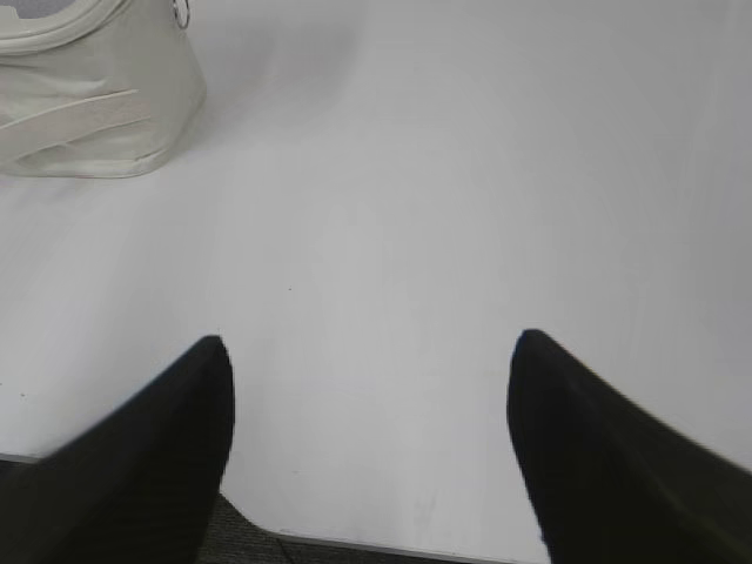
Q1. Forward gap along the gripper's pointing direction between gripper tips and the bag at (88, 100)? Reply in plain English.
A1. Close to 31.0 centimeters.

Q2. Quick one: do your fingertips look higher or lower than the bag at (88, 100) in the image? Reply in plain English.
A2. The fingertips are lower in the image.

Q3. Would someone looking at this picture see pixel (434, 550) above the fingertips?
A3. No.

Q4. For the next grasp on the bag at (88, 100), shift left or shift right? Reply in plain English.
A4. Left, judging by the image.

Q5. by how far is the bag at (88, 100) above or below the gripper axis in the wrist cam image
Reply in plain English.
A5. You need 0.9 centimeters up.

